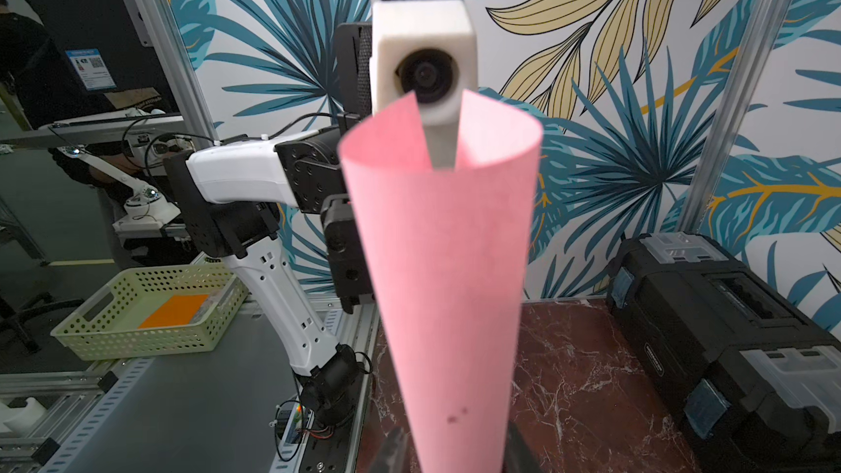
Question: Before grasping the paper at (x=445, y=224), what lateral and vertical alignment move is needed, in inches? Round it. Leave out the unit. Use signs: + is left and up.
Answer: 0, 3

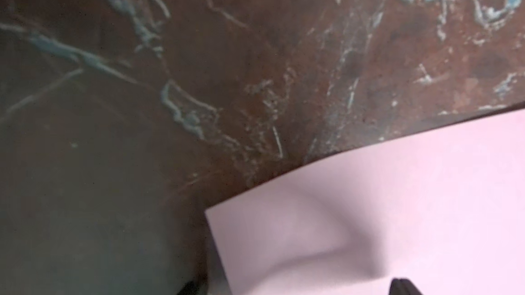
Question: Before grasping the paper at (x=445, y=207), what lateral and vertical alignment move is needed, in inches? Round it. Leave out the unit. Positive means left and up.
Answer: -2, 1

